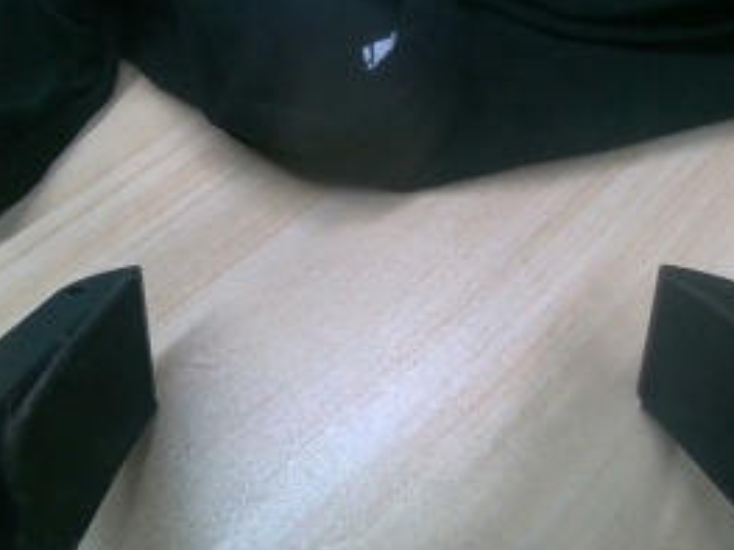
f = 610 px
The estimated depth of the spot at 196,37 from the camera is 12.5 centimeters.
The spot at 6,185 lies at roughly 11.4 centimeters from the camera.
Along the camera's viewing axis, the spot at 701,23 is 14.7 centimeters out.
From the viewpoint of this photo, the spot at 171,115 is 13.5 centimeters away.
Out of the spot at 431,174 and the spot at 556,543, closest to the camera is the spot at 556,543.
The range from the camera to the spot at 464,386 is 10.3 centimeters.
